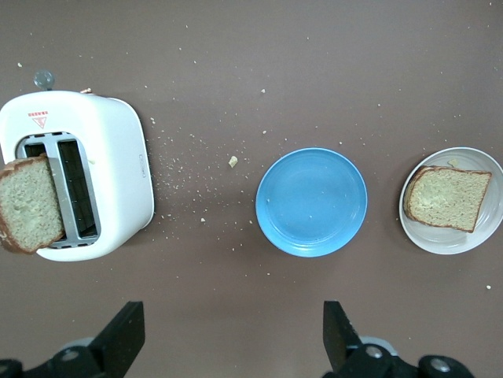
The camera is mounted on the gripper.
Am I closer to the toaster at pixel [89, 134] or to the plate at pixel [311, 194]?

The toaster

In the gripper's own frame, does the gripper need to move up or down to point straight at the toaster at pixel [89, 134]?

Up

